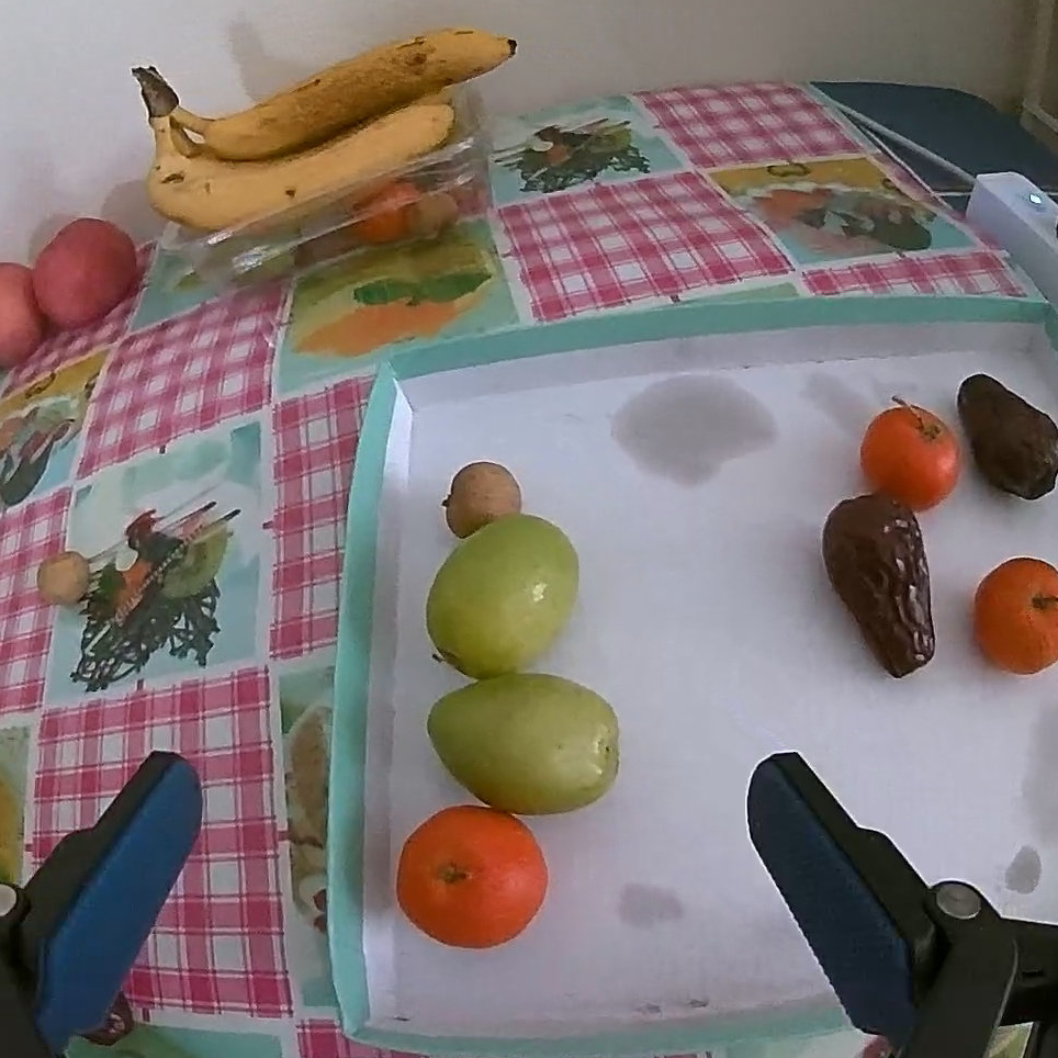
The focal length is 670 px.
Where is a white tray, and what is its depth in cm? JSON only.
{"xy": [720, 644], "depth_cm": 20.0}
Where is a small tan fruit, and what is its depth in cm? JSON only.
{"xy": [482, 491], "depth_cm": 21.9}
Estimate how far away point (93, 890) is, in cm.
6.8
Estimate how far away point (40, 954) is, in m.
0.055
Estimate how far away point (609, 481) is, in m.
0.236
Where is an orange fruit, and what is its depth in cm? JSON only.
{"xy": [470, 881], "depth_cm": 15.5}
